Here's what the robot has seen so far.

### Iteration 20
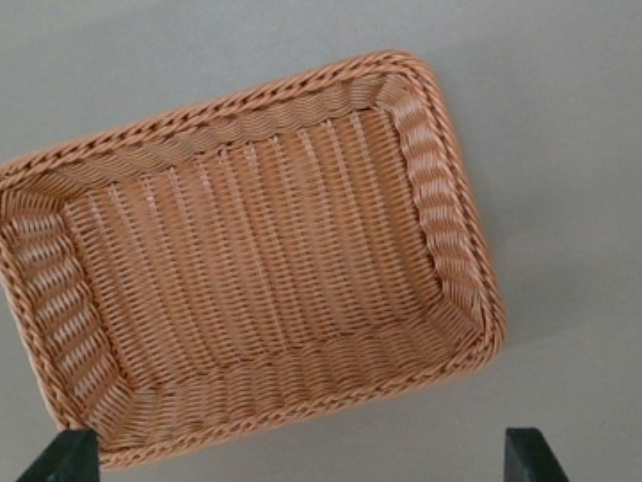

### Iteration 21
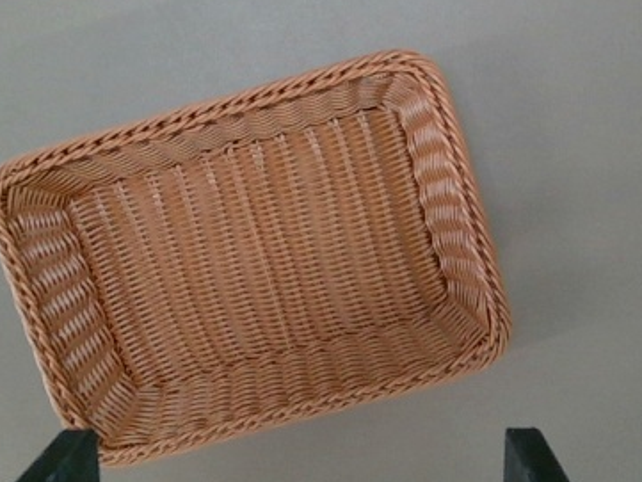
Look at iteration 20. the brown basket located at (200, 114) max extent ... 34.3 cm.
